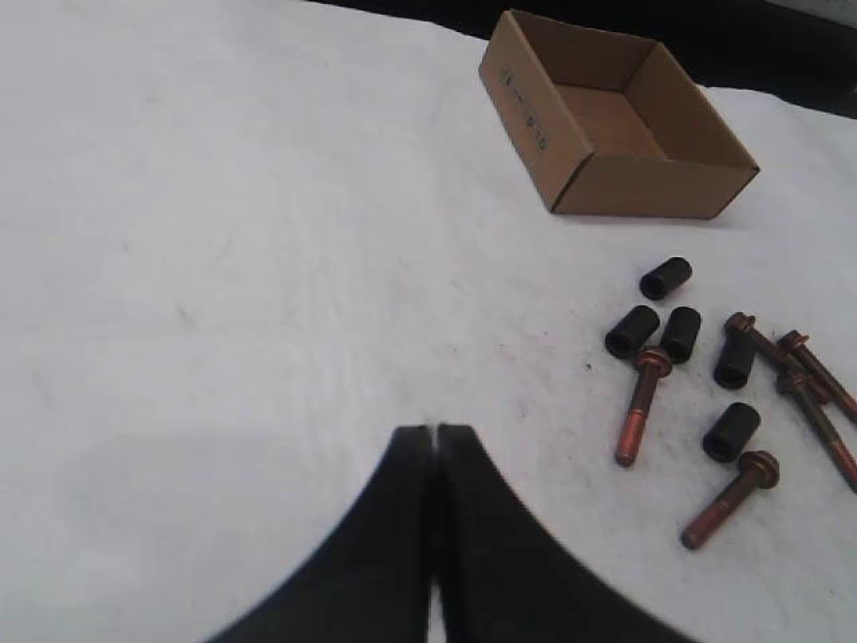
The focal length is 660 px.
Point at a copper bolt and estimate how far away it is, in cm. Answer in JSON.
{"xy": [757, 465], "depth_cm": 33.0}
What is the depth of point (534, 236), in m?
0.397
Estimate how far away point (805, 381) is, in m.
0.387
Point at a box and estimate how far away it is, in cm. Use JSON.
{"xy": [611, 127], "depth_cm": 52.4}
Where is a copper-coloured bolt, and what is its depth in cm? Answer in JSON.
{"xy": [793, 342], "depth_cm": 40.1}
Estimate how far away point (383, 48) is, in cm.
46.6
